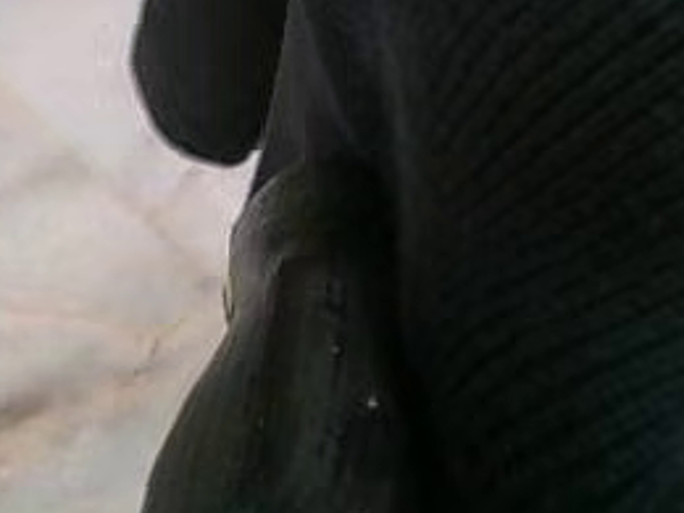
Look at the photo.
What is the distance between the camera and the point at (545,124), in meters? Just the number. 0.06
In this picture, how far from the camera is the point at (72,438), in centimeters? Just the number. 78
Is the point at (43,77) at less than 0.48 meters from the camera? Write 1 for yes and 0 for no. 0
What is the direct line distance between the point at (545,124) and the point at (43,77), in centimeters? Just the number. 89
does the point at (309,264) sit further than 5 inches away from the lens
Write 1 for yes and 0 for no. 0
